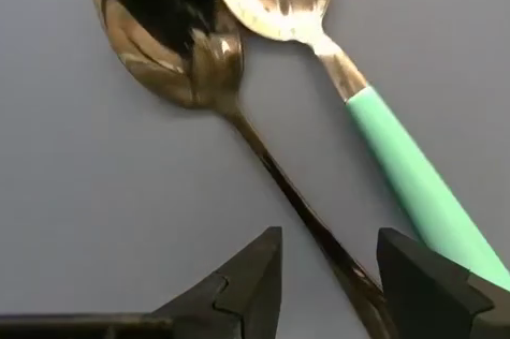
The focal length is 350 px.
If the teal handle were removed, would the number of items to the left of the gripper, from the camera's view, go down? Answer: no
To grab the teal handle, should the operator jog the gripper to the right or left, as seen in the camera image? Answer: right
